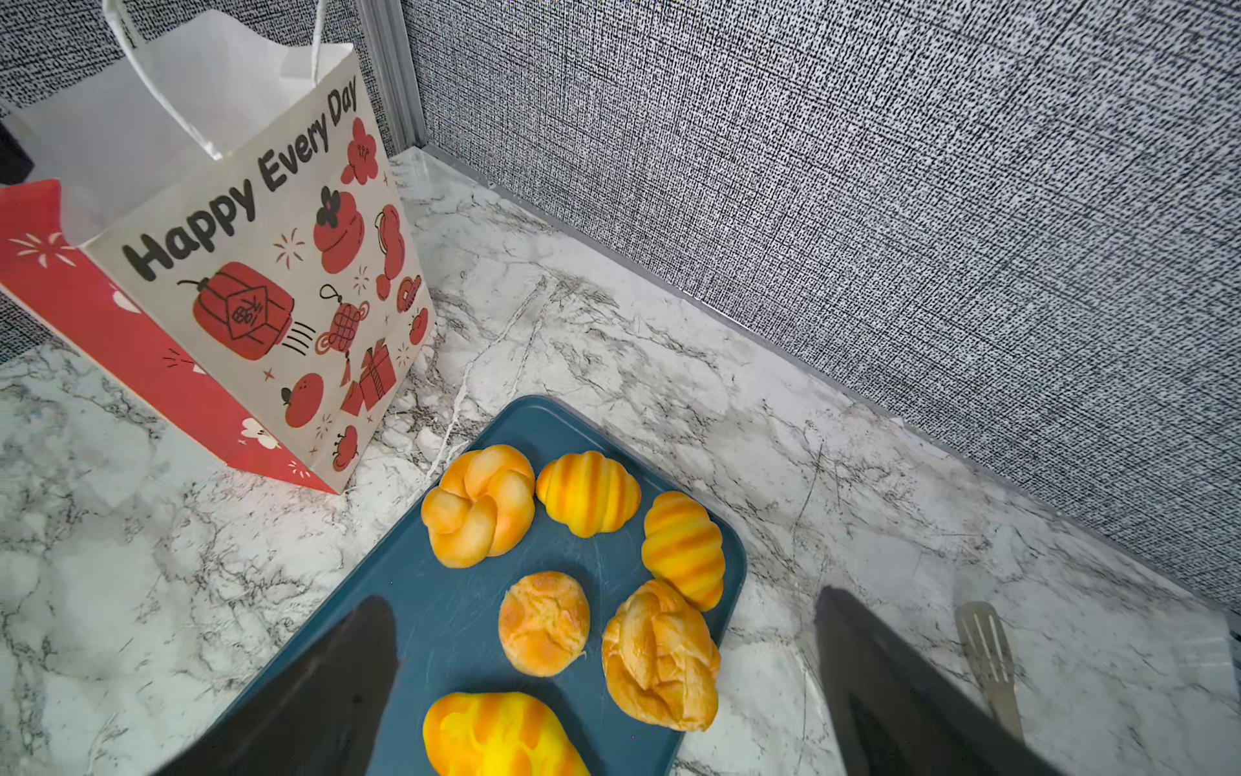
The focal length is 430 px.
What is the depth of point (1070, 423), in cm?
43.3
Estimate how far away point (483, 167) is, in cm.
68.4
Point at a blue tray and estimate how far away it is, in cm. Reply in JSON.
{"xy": [446, 604], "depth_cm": 34.7}
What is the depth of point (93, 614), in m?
0.324
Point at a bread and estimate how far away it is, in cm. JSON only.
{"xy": [661, 656], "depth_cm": 31.1}
